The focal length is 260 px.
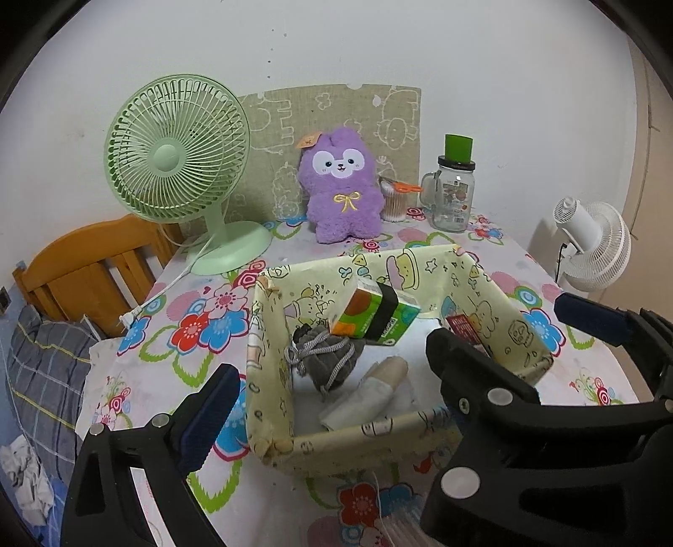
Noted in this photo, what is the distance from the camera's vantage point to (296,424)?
7.94 inches

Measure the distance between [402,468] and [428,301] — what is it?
6.71 inches

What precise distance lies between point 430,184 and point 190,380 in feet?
1.63

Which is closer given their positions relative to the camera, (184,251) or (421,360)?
(421,360)

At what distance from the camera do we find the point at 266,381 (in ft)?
0.48

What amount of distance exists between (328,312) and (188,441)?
0.626ft

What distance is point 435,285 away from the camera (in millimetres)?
257

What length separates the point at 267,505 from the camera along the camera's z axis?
14.9 cm

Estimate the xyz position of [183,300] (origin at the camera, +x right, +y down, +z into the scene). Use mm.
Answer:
(-243, 10, 351)

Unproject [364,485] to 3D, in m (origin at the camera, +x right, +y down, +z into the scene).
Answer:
(0.019, 0.150, 0.162)

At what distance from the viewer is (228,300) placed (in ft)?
1.13

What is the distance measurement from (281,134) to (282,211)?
172mm

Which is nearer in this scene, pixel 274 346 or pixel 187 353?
pixel 274 346

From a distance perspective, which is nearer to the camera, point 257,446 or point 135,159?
point 257,446

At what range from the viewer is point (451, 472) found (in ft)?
0.13

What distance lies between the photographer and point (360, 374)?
0.24 m

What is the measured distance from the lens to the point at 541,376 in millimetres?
126
